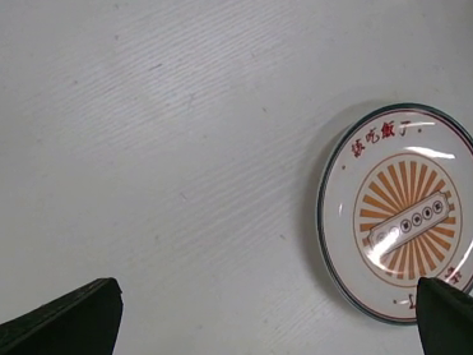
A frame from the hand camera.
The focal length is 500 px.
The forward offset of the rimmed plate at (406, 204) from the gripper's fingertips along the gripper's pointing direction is 0.197 m.
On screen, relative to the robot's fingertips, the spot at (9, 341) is lower.
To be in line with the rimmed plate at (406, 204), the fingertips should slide 0.107 m to the right.
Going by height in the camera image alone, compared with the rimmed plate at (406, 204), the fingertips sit lower.
